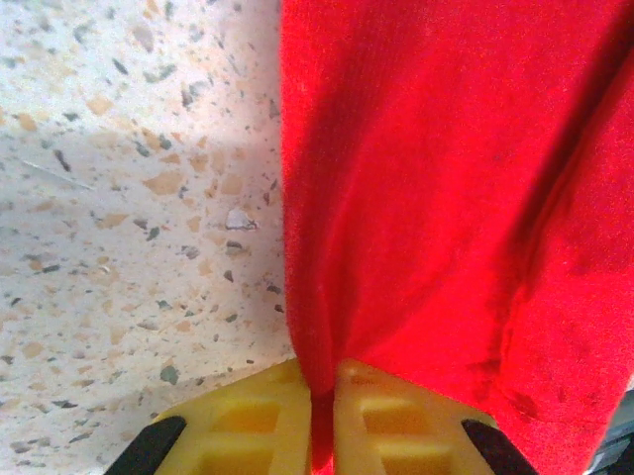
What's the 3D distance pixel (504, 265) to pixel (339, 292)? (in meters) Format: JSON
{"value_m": 0.049}
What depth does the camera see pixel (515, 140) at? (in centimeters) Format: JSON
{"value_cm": 8.1}
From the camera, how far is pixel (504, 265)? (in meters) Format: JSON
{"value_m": 0.100}
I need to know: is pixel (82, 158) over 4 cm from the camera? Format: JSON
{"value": true}
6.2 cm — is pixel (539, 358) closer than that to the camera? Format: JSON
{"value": false}
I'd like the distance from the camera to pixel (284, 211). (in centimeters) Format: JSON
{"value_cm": 6.9}
